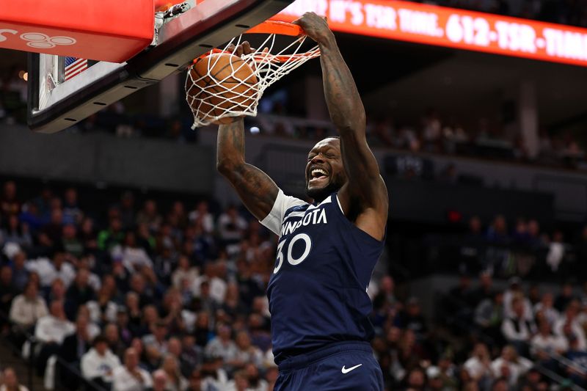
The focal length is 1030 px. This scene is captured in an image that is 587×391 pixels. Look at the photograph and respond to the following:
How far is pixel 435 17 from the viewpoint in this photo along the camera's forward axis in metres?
16.8

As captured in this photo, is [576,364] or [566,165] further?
[566,165]

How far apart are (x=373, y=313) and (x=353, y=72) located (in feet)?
36.3

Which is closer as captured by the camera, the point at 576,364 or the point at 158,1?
the point at 158,1

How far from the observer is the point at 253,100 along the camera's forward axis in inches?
183

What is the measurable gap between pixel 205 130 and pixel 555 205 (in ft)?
27.2

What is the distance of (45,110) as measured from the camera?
16.0ft

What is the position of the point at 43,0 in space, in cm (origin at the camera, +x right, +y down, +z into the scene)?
(-103, -80, 423)

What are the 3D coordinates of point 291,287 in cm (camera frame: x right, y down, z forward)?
(-1, 40, 447)

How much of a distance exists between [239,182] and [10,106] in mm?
14186

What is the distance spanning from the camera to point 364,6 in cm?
1515

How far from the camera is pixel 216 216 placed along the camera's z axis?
59.7ft

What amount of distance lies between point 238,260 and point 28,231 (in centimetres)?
309

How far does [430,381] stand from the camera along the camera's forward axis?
43.3ft

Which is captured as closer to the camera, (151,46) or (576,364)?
(151,46)

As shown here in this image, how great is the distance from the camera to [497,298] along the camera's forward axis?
16.9m

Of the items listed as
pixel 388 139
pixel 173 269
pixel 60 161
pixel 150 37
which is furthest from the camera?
pixel 388 139

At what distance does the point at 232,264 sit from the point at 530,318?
4.98 meters

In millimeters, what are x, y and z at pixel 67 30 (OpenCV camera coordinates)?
(-934, -683, 4262)

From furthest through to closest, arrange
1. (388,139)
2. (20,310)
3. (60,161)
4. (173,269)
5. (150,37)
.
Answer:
(388,139) → (60,161) → (173,269) → (20,310) → (150,37)

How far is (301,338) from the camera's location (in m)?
4.41

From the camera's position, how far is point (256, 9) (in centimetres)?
383

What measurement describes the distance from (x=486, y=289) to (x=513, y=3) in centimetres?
924
